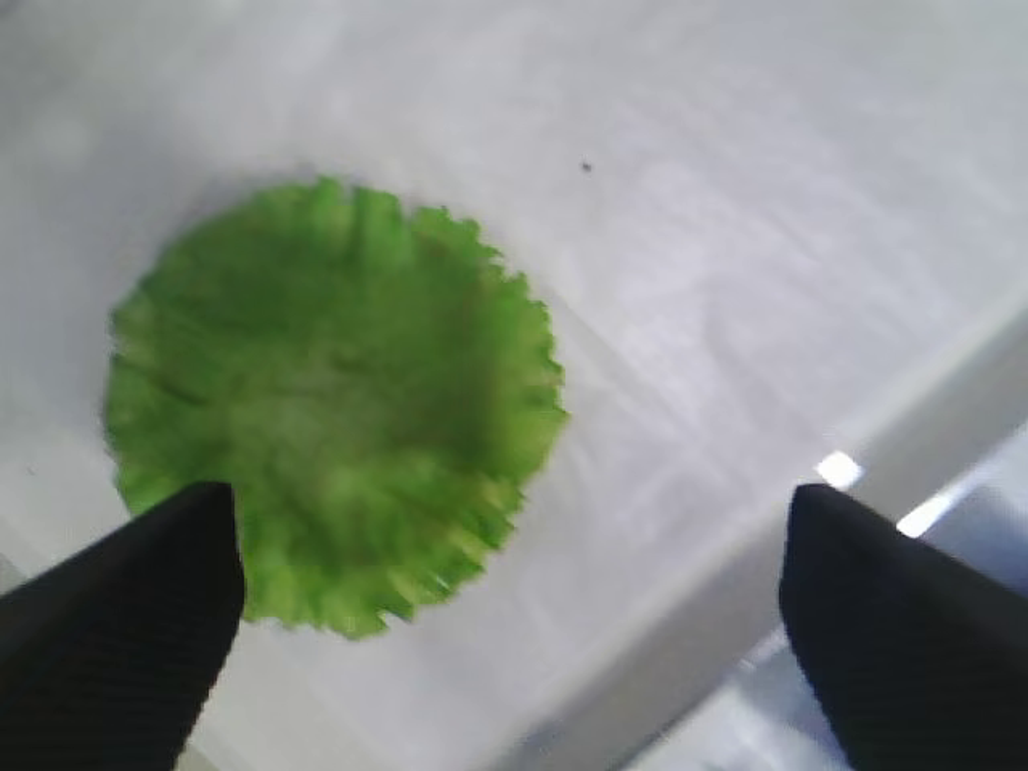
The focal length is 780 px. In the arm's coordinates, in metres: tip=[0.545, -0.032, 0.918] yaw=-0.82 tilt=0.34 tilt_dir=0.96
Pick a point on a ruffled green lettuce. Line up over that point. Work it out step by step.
Ruffled green lettuce: pixel (333, 354)
Going straight down, the gripper lands at: (536, 445)
Offset right in the image ≈ -0.052 m
Offset up in the image ≈ 0.022 m
Image right, in the arm's axes = (cos(yaw), sin(yaw)) = (cos(-0.82), sin(-0.82)) = (0.682, -0.731)
Image up, in the arm's axes = (-sin(yaw), cos(yaw)) = (0.731, 0.682)
Move = offset right × image right + offset up × image up = -0.052 × (0.682, -0.731) + 0.022 × (0.731, 0.682) = (-0.019, 0.053) m
New position = tip + move = (0.545, -0.032) + (-0.019, 0.053) = (0.526, 0.021) m
Length of the move = √((-0.019)² + 0.053²) = 0.056 m
Lined up to begin with (within 0.02 m)? 0.056 ≥ 0.02, so no
